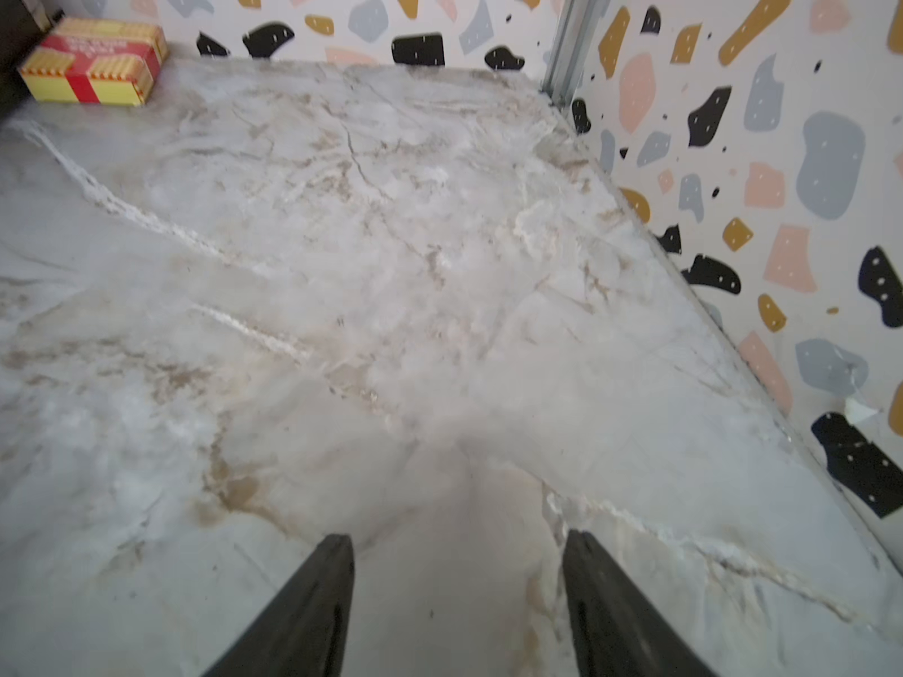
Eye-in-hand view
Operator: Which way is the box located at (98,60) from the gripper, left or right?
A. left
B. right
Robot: A
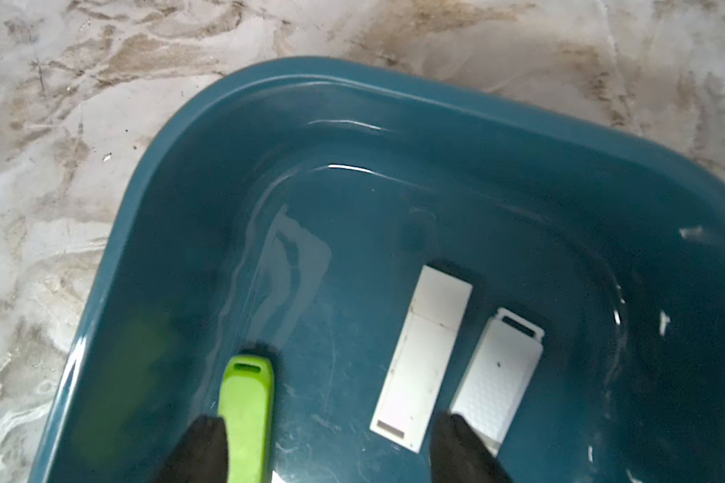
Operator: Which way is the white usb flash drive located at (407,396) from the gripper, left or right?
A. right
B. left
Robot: A
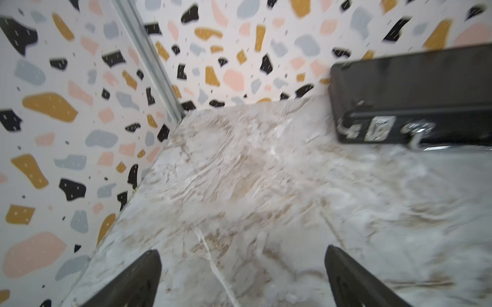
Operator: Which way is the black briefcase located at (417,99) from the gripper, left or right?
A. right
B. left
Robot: A
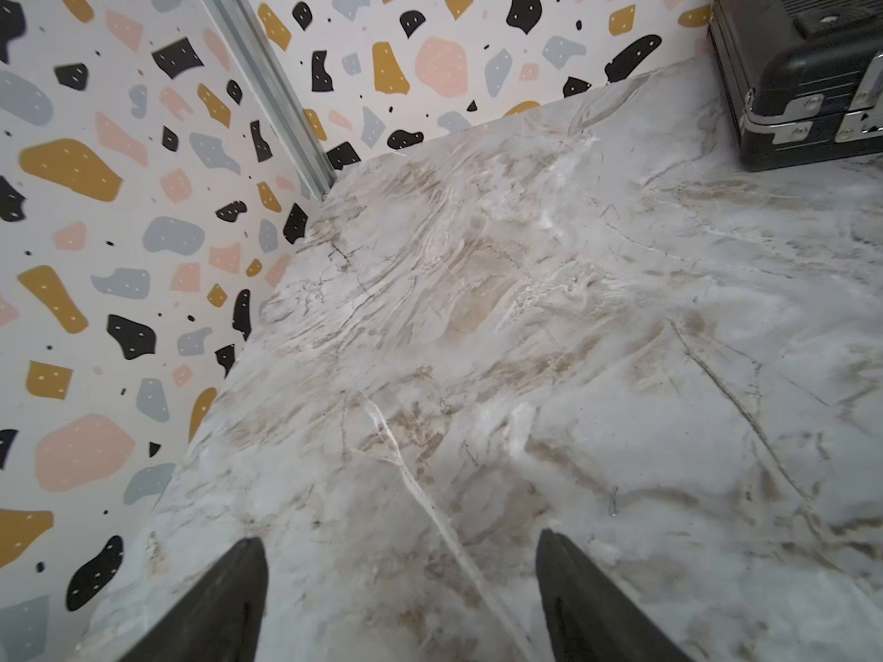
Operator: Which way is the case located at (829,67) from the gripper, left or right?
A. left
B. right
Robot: B
